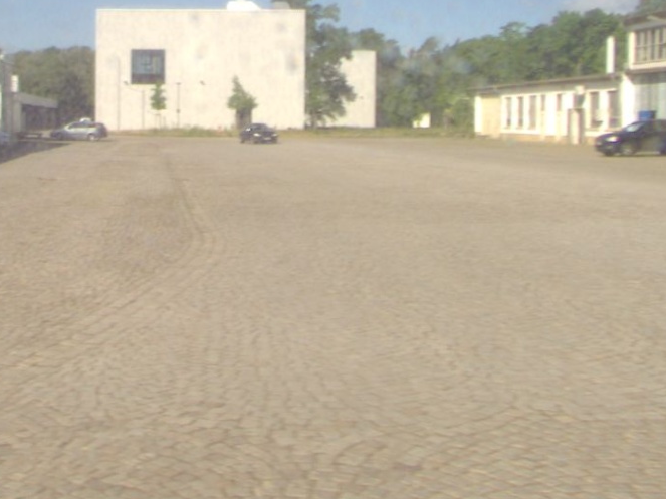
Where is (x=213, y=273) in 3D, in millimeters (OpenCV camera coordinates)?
(-1300, 255, 10647)

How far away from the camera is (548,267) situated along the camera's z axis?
1123 cm

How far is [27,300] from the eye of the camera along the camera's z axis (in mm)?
8827

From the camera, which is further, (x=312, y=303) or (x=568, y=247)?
(x=568, y=247)

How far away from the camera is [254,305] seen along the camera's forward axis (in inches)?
337

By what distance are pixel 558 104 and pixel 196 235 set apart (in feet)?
201

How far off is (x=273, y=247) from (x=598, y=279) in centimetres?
403

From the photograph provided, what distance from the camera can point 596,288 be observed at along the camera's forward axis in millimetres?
9900

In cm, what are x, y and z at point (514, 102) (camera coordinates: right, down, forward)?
(1350, -1099, 7995)

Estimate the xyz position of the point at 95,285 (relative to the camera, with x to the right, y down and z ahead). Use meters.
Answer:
(-2.35, 0.37, 9.66)

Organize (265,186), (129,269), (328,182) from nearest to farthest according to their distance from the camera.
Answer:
(129,269), (265,186), (328,182)

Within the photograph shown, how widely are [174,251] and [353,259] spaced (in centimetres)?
236

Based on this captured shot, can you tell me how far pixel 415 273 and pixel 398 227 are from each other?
4699mm

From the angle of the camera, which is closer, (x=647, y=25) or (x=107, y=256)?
(x=107, y=256)

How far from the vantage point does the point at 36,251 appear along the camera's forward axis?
12149 mm

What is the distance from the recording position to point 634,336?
25.1 ft

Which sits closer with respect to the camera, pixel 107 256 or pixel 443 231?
pixel 107 256

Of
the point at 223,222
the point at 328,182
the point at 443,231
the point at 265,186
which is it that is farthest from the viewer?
the point at 328,182

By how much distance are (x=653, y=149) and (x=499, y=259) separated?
3873 cm

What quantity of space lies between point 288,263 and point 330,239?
2328 millimetres

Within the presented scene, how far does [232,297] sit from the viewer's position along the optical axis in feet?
29.6

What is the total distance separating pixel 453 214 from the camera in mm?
17580

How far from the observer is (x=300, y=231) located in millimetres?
14785
